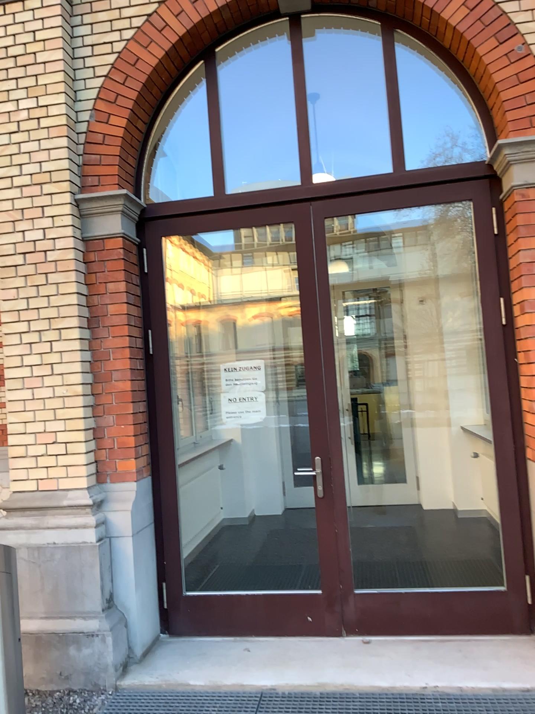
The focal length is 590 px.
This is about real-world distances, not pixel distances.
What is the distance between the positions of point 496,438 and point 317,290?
1.40 metres

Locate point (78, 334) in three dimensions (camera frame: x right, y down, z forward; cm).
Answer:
(-115, -9, 361)

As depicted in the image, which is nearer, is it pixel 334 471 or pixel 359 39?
pixel 334 471

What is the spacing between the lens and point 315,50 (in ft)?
14.3

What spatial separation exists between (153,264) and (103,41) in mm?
1449

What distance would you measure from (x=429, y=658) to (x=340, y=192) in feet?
9.21

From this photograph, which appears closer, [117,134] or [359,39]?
[117,134]

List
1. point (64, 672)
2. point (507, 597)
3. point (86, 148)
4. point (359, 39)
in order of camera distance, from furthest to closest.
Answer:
point (359, 39), point (86, 148), point (507, 597), point (64, 672)

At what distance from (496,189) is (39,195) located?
2.84m

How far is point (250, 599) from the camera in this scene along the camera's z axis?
3744 millimetres

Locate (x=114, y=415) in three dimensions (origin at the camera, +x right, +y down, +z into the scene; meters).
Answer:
(-0.95, 0.41, 3.69)

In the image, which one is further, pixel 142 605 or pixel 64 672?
pixel 142 605

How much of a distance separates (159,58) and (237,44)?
590 millimetres

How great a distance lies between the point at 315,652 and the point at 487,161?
314 centimetres

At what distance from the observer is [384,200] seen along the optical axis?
371cm

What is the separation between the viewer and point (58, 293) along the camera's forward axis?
364 centimetres

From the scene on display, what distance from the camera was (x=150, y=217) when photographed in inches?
155

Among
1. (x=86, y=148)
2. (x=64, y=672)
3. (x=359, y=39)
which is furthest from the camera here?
(x=359, y=39)

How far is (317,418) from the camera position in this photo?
12.2 feet

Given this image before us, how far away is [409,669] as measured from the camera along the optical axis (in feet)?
10.5

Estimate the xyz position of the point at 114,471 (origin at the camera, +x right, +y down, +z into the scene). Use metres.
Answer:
(-0.94, 0.76, 3.67)

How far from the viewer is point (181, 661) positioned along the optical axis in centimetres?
350

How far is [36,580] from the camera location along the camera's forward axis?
3.38m
